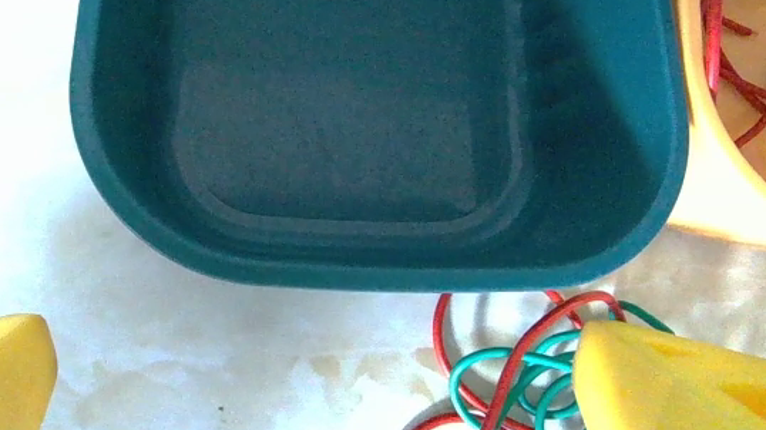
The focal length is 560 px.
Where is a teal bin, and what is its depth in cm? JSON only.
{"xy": [378, 63], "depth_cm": 21.5}
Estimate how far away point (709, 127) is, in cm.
15.3
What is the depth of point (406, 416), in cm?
18.6
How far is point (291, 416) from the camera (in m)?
0.18
